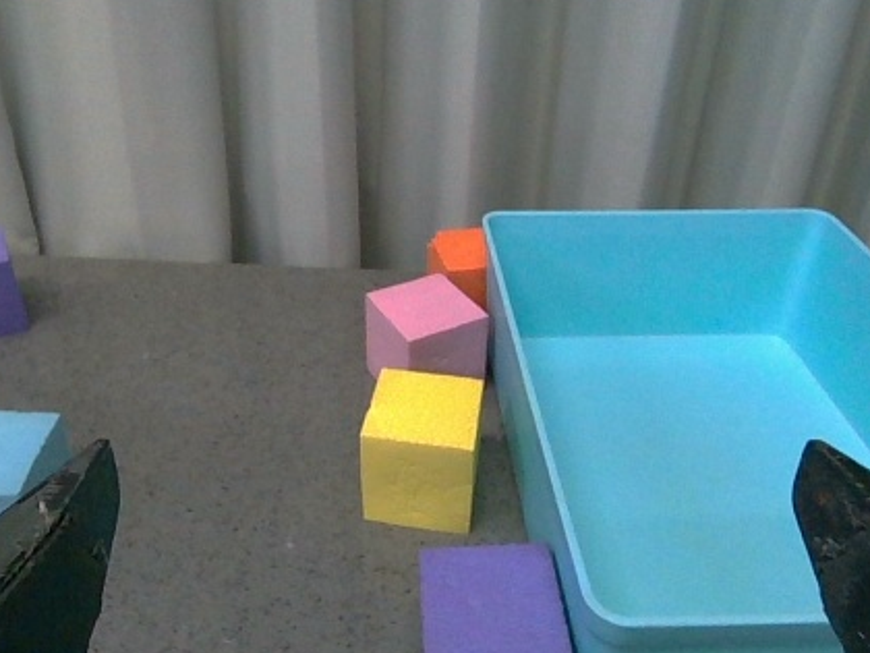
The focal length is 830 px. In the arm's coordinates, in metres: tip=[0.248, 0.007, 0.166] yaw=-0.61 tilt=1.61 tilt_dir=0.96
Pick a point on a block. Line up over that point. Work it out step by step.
Block: at (498, 649)
Going straight down, the gripper lands: below the picture
Gap right in the picture ≈ 0.037 m
Gap up in the picture ≈ 0.141 m
Picture right, in the arm's axes = (cos(yaw), sin(yaw)) = (cos(-0.61), sin(-0.61)) = (0.820, -0.573)
Picture up, in the arm's axes = (-sin(yaw), cos(yaw)) = (0.573, 0.820)
Move = gap right × picture right + gap up × picture up = 0.037 × (0.820, -0.573) + 0.141 × (0.573, 0.820) = (0.111, 0.094) m
Goal = tip + move = (0.248, 0.007) + (0.111, 0.094) = (0.359, 0.101) m
Length of the move = √(0.111² + 0.094²) = 0.145 m
Lined up before the move (within 0.02 m)? 0.145 ≥ 0.02, so no
